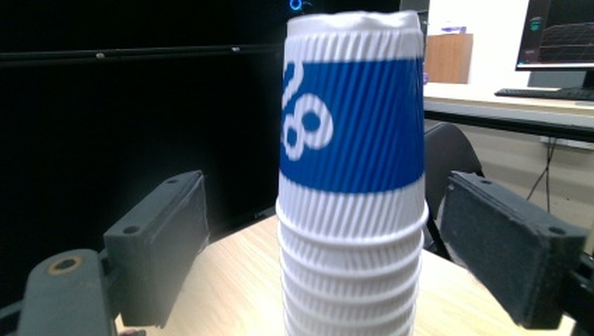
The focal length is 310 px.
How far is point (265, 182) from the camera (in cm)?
163.2
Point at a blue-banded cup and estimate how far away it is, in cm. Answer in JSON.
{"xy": [350, 126], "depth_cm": 12.1}
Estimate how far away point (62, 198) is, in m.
1.059
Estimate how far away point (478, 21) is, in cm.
354.8
